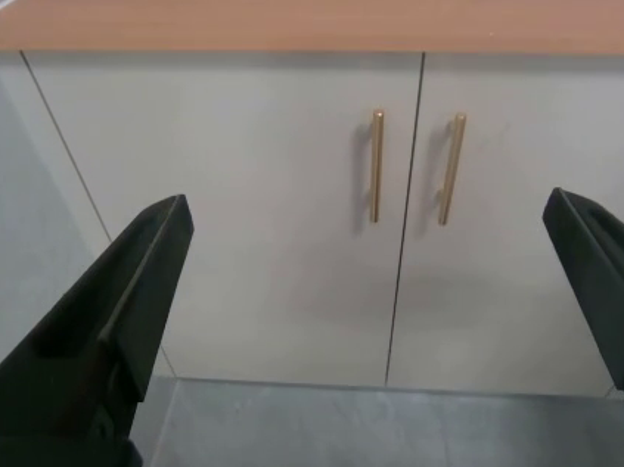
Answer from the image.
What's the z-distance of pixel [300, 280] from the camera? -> 66.9 cm
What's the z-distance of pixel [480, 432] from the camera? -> 91.4 cm
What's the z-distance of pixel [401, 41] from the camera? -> 40.9 cm
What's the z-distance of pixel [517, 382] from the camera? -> 83.2 cm
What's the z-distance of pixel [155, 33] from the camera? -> 42.4 cm
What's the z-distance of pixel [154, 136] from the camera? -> 51.1 cm
